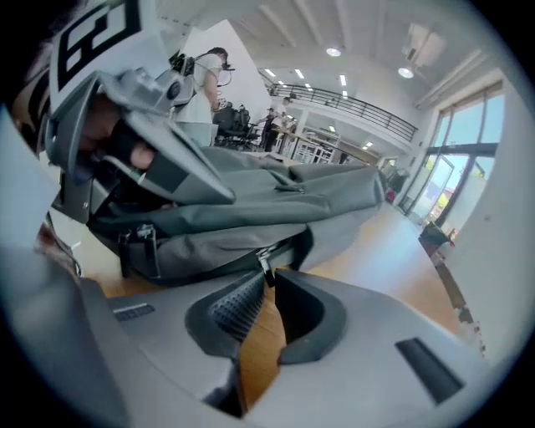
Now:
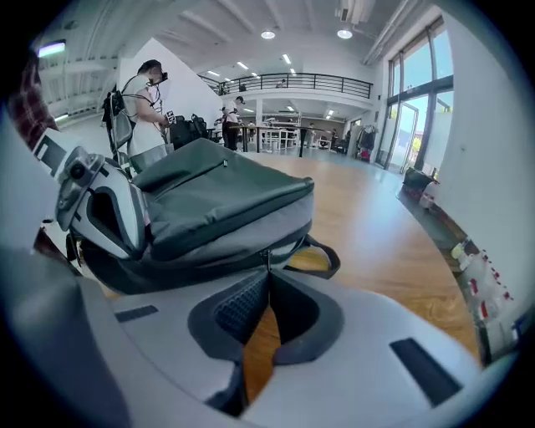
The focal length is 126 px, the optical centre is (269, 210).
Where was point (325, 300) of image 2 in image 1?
on the gripper
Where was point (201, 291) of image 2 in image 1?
on the gripper
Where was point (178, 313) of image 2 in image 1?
on the gripper
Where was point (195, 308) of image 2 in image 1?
on the gripper
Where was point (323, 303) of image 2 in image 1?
on the gripper
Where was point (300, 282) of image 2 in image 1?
on the gripper
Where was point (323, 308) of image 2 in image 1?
on the gripper
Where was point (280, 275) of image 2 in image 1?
on the gripper
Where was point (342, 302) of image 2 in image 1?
on the gripper
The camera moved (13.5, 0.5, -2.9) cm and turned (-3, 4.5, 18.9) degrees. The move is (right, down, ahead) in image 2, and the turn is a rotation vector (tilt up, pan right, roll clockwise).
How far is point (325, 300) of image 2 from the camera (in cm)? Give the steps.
Same point in image 1: it moves with the camera, so can't triangulate
Estimated depth ≈ 5.7 cm
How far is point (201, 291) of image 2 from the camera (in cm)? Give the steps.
Same point in image 1: it moves with the camera, so can't triangulate
Estimated depth ≈ 6.0 cm
